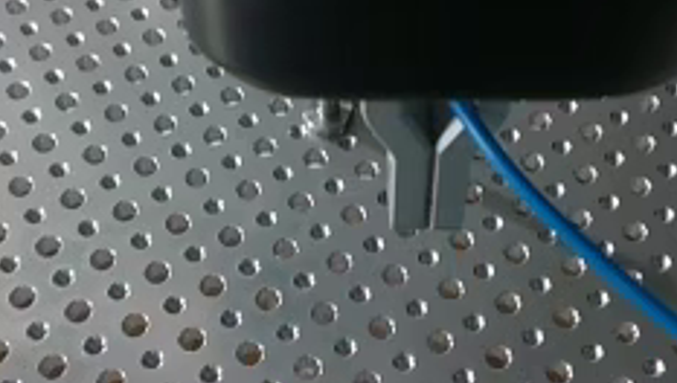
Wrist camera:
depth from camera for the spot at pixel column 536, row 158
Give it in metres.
The spot at pixel column 536, row 158 is at a depth of 0.335 m.
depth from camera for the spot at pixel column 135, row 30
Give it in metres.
The spot at pixel column 135, row 30 is at a depth of 0.364 m.
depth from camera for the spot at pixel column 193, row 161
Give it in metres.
The spot at pixel column 193, row 161 is at a depth of 0.333 m.
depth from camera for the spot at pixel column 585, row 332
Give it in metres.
The spot at pixel column 585, row 332 is at a depth of 0.299 m.
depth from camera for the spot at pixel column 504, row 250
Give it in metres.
The spot at pixel column 504, row 250 is at a depth of 0.314 m.
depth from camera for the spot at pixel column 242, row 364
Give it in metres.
The spot at pixel column 242, row 364 is at a depth of 0.296 m.
